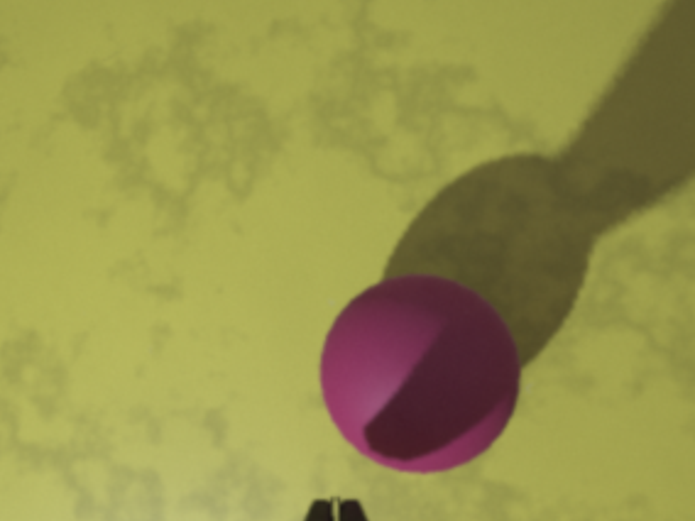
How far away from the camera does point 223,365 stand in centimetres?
22.6

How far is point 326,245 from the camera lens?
0.225m

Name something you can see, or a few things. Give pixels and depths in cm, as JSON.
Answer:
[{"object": "ball", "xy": [419, 373], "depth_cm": 16.2}]

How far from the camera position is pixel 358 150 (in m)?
0.227

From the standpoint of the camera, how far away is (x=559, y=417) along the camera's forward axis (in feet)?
0.692

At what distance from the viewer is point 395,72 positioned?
228 mm

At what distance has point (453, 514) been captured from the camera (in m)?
0.212

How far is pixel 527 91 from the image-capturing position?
0.730 ft
